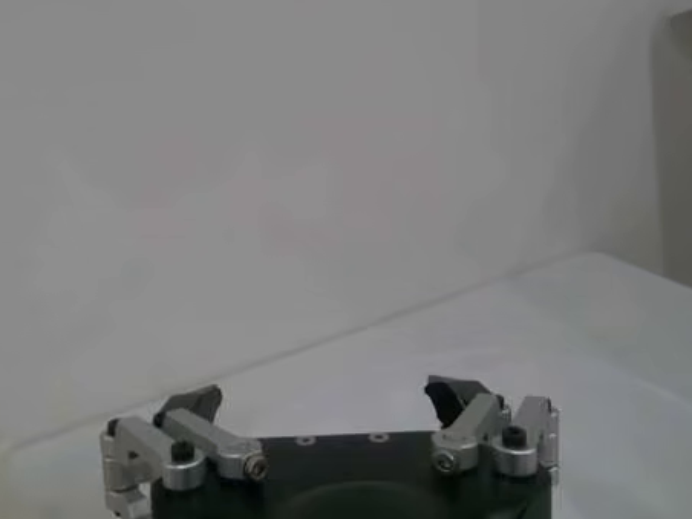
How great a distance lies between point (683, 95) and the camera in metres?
0.519

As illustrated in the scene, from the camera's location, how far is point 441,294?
0.569m

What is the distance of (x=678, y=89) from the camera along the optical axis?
1.694 feet

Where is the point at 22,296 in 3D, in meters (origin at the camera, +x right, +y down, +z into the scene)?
(-0.365, 0.041, 0.533)

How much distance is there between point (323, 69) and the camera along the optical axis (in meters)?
0.483

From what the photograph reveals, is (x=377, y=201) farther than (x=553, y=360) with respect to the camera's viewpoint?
Yes

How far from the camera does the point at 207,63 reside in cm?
47.3

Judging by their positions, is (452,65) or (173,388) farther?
(173,388)

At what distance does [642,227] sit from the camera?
560 mm

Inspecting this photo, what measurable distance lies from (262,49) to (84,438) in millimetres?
455

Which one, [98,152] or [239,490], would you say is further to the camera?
[98,152]

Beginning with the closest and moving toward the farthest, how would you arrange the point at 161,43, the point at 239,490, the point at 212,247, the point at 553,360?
the point at 239,490 < the point at 553,360 < the point at 161,43 < the point at 212,247

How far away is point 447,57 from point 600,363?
303 millimetres

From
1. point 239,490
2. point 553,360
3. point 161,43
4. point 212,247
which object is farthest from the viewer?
point 212,247

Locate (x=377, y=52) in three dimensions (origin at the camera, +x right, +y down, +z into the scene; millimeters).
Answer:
(28, -193, 483)

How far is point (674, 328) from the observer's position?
376 millimetres

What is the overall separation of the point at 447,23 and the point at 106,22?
0.318 metres

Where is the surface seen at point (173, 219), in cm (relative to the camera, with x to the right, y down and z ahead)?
(-18.2, -4.2, 51.8)

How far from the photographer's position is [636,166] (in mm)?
538

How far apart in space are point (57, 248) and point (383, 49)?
396 mm

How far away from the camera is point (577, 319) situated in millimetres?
432

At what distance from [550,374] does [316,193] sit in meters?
0.275

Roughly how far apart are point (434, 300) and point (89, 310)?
0.387 meters
